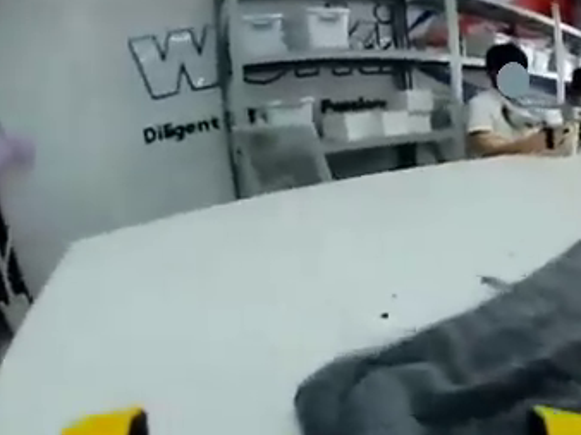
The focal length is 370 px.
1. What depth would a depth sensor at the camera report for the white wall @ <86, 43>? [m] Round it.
1.9
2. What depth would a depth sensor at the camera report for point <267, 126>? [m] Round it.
1.4
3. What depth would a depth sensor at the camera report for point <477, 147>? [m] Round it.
1.4
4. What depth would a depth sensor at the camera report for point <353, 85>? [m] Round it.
2.7
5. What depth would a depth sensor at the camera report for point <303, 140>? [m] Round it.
1.3
